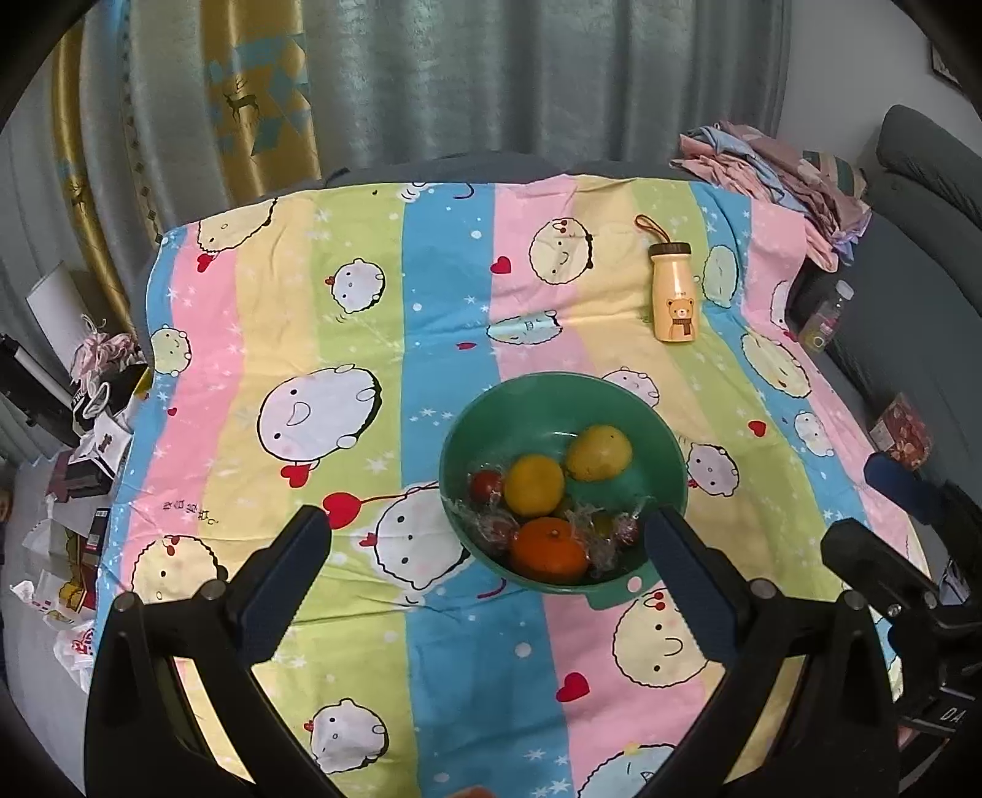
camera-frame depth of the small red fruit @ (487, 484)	0.339m.
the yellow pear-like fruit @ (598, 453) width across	0.064m.
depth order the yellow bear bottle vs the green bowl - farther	The yellow bear bottle.
